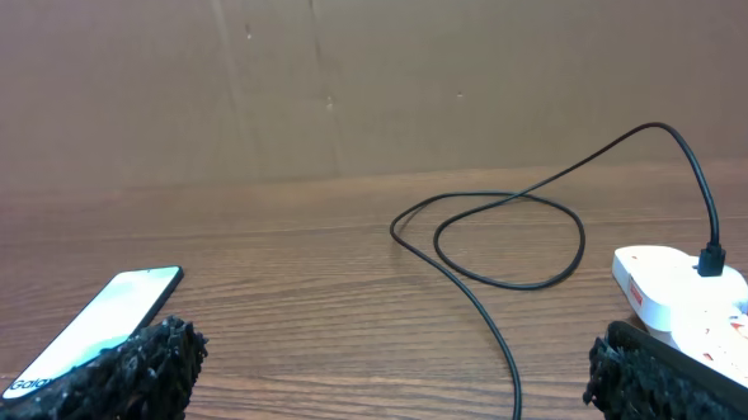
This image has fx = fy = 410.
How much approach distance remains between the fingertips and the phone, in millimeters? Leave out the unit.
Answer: 231
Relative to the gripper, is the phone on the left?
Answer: Yep
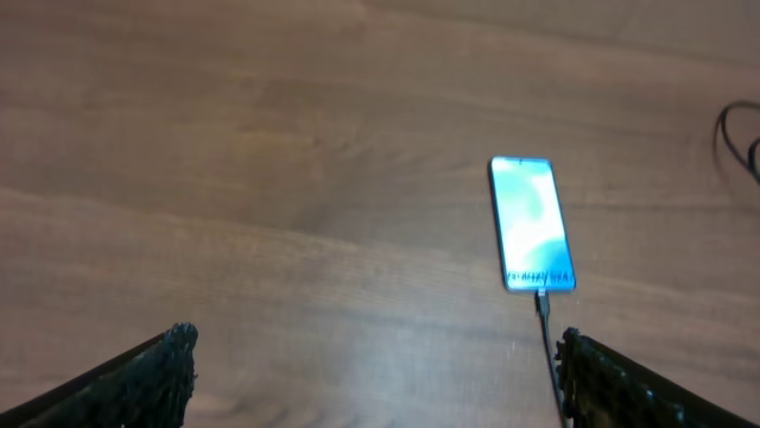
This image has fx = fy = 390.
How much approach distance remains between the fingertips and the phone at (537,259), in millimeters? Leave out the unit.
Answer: 273
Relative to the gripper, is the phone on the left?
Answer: Nope
